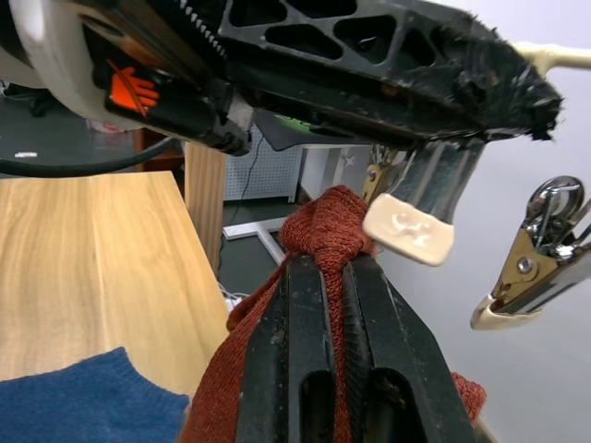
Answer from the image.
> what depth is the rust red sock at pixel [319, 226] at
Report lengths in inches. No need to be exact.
4 inches.
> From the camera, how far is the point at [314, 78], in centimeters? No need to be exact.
9 centimeters.
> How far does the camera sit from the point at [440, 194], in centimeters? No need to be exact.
9 centimeters.
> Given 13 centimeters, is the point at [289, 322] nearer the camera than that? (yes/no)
Yes.
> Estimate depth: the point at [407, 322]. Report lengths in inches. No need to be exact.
3 inches.
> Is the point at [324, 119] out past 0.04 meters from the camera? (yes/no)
Yes.
